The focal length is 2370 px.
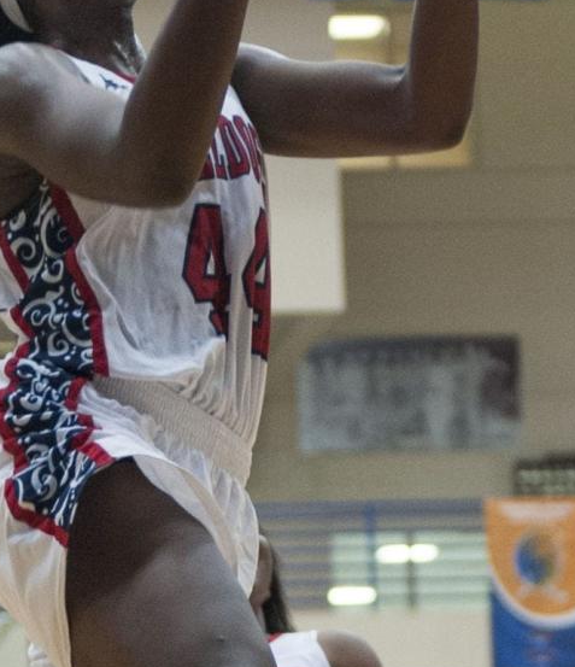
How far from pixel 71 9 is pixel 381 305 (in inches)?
746

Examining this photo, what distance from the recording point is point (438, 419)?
22.1 meters

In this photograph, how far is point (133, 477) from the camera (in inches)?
123

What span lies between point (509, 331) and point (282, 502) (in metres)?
3.37

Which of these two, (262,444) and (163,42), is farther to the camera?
(262,444)

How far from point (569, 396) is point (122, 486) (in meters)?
19.5

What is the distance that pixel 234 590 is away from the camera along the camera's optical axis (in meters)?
3.01

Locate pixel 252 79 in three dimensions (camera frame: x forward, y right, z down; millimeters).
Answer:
(3708, -55, -399)

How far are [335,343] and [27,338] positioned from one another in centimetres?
1890

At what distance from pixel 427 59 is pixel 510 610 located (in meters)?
13.6

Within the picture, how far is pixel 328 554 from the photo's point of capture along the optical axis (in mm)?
21684

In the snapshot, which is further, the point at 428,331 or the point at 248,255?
the point at 428,331

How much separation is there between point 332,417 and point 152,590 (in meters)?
19.1

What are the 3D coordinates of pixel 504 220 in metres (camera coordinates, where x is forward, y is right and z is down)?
(22.65, 2.07, -1.08)

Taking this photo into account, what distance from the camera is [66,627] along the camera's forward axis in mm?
3120

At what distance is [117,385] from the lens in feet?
10.7

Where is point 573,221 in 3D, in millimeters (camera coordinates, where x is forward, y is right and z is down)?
(22695, 2723, -1071)

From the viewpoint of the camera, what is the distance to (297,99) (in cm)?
367

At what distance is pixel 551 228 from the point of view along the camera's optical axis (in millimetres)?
22674

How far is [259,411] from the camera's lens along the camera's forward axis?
3.41 meters

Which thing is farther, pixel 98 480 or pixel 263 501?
pixel 263 501
